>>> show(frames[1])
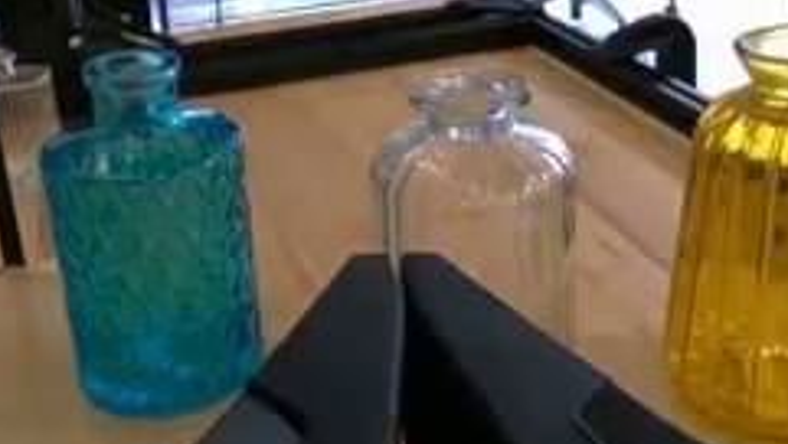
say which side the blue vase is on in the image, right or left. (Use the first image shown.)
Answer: left
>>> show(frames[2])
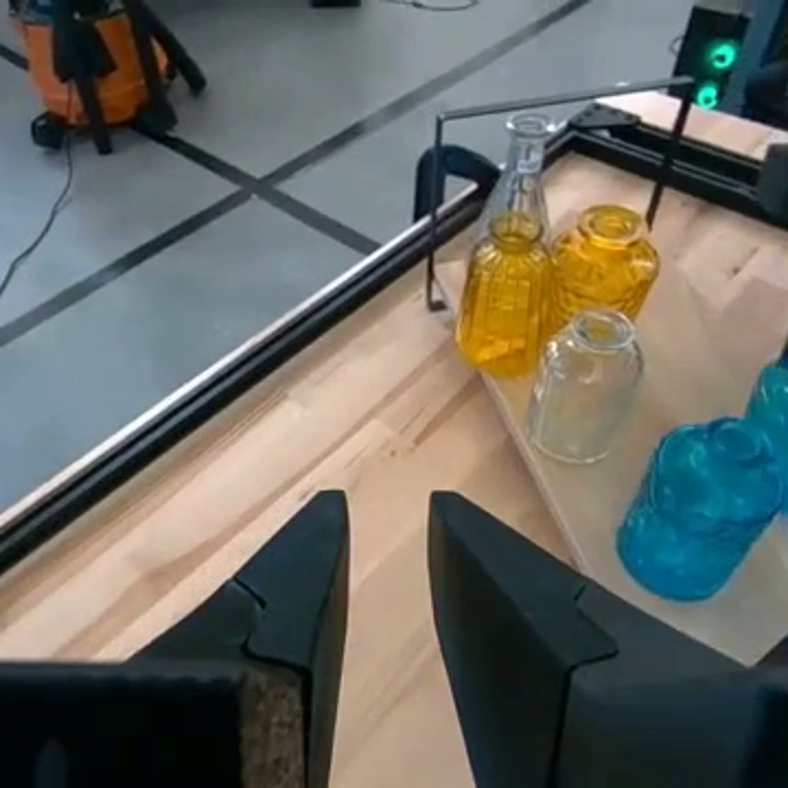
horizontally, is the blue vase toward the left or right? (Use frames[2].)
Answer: right
